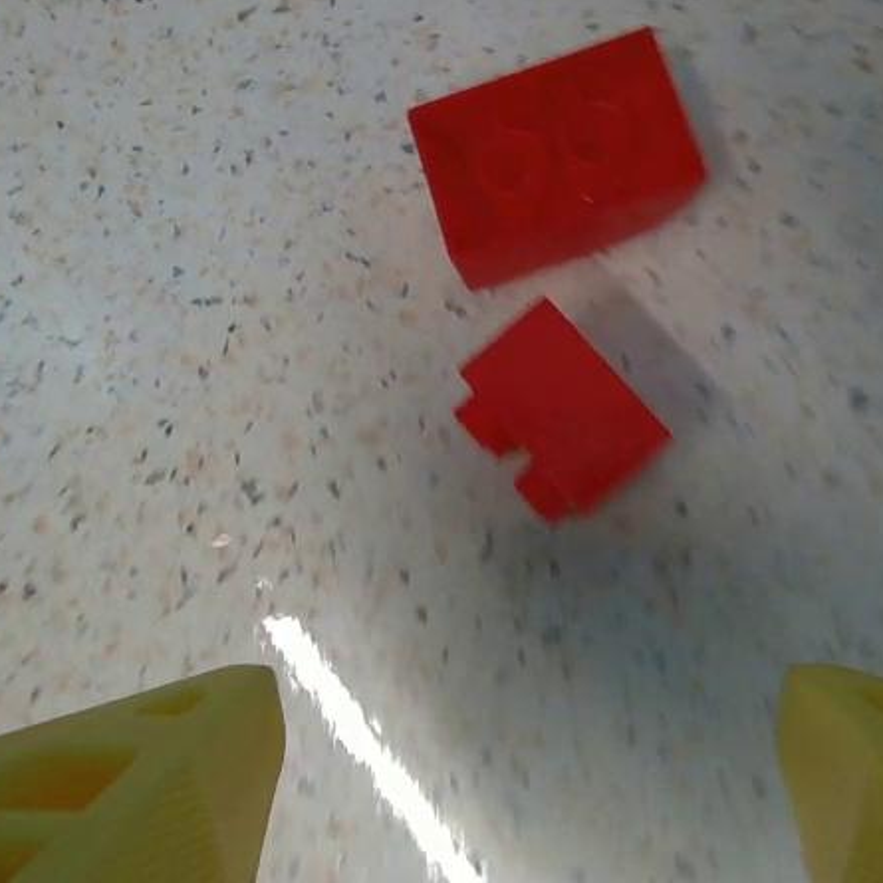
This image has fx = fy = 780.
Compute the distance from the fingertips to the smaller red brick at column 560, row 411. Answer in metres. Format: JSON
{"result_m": 0.048}
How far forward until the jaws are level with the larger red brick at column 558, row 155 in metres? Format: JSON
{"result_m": 0.077}
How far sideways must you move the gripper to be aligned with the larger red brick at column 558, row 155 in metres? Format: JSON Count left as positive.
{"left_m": -0.006}
